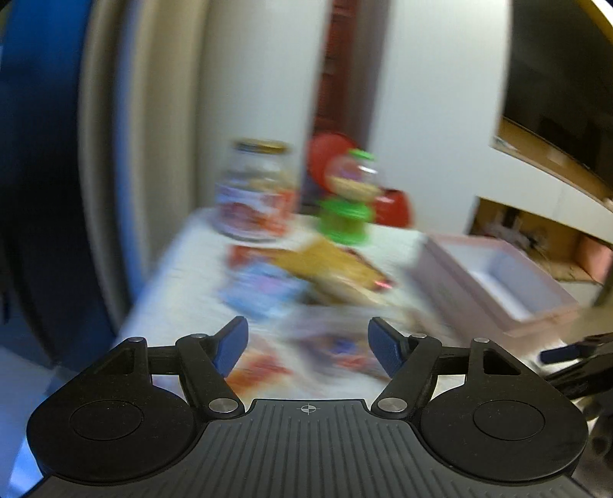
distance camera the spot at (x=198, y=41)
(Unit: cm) 48.6 cm
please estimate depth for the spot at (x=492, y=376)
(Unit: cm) 6.3 cm
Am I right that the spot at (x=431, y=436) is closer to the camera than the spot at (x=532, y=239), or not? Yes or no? Yes
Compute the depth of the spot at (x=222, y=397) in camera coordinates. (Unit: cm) 6.4 cm
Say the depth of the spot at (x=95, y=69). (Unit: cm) 30.1 cm
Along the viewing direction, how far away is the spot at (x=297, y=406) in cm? 6.1 cm
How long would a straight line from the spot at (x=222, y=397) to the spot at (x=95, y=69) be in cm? 53.6 cm
